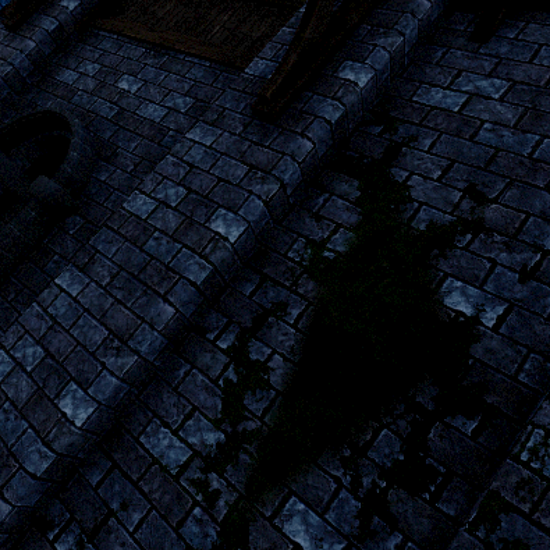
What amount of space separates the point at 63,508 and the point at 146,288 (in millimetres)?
1463

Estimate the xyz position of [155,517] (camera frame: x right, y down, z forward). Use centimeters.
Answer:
(-69, 139, 242)

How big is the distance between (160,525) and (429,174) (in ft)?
9.13

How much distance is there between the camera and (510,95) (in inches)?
131

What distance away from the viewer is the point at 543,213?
282cm

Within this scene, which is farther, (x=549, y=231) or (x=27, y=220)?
(x=27, y=220)

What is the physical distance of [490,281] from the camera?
268cm

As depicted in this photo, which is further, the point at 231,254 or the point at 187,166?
the point at 187,166

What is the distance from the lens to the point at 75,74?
4.95 m

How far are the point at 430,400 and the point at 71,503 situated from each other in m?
2.22

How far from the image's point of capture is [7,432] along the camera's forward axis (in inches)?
102

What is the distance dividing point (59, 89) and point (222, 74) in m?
1.99

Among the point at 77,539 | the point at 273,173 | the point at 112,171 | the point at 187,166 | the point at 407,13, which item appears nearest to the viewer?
the point at 77,539

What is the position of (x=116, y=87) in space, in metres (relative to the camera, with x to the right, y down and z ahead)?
(-1.66, -1.93, 4.63)

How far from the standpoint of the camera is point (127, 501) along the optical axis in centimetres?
249

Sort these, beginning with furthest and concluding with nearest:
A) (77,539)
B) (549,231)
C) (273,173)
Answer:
(273,173) → (549,231) → (77,539)

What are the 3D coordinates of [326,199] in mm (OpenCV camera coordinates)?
(349, -523, 3255)

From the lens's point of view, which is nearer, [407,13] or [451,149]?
[451,149]

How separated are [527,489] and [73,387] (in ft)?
7.96

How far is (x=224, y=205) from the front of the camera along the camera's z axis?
307 centimetres

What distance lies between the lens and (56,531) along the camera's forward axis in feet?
8.18

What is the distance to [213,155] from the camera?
3.34 m

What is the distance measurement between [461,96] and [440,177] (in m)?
0.73
